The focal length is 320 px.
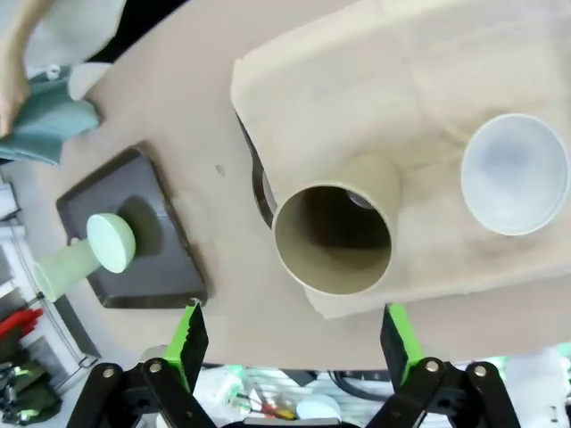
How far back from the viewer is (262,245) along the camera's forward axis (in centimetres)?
45.1

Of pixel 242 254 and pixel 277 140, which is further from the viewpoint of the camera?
pixel 242 254

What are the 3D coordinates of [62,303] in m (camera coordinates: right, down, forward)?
(-2.660, 0.978, 3.114)

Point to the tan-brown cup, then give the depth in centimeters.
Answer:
(332, 236), 29.2 centimeters

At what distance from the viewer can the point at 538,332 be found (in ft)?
1.075

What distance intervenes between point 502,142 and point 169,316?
639 mm

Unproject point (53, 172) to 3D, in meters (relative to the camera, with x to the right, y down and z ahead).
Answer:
(-0.554, -0.115, 0.624)

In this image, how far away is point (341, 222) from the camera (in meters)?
0.319

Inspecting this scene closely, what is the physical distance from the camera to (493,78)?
0.255 meters

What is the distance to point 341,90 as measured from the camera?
1.064 ft

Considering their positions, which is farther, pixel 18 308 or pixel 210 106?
pixel 18 308

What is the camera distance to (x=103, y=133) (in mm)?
502

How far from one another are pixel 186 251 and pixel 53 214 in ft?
1.627

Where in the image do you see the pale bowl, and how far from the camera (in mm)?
(516, 174), 272 mm

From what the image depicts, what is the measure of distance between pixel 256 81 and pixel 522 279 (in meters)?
0.388

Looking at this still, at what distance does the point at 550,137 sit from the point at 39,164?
0.966 meters

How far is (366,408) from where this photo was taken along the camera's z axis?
0.707 meters

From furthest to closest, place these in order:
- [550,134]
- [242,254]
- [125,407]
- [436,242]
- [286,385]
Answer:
[286,385] > [242,254] > [436,242] > [550,134] > [125,407]

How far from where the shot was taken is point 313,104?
34.1cm
